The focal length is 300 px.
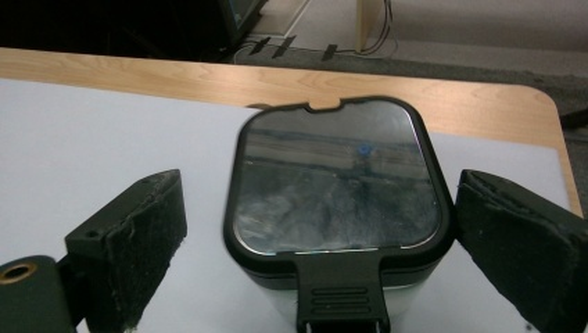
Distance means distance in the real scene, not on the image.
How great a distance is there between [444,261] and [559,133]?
0.531ft

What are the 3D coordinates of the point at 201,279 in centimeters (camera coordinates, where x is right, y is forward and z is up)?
(-5.5, 18.0, -6.8)

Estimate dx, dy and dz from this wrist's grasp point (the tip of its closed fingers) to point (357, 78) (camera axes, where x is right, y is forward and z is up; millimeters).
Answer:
(56, 195, 96)

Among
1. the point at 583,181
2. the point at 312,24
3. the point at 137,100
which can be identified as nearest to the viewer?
the point at 137,100

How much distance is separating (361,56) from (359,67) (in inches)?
3.43

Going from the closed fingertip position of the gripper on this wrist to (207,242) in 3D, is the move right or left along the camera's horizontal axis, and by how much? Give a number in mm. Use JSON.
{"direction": "left", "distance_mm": 64}

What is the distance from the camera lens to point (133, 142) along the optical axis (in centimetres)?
26.7

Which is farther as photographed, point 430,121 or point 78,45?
point 78,45

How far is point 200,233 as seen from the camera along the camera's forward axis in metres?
0.199

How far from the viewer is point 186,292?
0.177 meters

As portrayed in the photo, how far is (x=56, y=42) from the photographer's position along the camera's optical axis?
3.475 ft

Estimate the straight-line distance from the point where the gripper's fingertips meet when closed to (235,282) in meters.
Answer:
0.098

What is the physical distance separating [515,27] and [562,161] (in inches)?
64.33

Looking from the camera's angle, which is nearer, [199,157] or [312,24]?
[199,157]

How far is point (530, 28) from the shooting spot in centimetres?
140.7

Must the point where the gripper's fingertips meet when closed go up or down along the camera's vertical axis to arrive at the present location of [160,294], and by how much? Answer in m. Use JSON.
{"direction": "down", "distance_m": 0.070}

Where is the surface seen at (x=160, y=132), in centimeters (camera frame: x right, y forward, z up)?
(-12.0, 27.0, 3.0)

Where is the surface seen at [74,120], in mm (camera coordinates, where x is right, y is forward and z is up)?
(-221, 302, 47)

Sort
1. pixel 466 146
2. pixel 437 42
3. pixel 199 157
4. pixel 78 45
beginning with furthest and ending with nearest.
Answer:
pixel 437 42 > pixel 78 45 > pixel 199 157 > pixel 466 146

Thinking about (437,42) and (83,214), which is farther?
(437,42)

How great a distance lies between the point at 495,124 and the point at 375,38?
1.455 meters

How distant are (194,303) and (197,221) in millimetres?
54

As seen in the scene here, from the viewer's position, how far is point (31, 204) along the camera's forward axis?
23.9cm

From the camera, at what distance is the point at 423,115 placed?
10.39 inches

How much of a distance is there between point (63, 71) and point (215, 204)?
1.211 ft

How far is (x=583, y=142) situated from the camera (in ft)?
3.330

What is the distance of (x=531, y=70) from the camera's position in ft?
4.068
